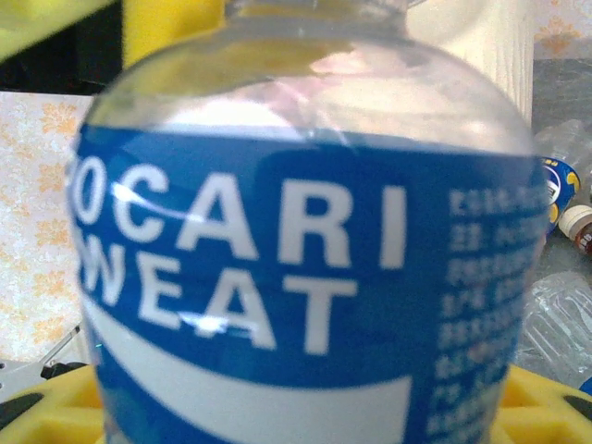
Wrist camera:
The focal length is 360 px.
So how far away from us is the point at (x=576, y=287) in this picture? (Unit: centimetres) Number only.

32.4

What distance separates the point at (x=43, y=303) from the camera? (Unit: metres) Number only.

0.633

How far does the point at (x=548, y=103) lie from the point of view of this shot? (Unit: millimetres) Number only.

484

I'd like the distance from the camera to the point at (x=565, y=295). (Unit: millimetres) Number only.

323

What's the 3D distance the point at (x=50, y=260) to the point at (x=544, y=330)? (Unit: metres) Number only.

0.712

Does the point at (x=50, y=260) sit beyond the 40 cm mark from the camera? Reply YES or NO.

YES

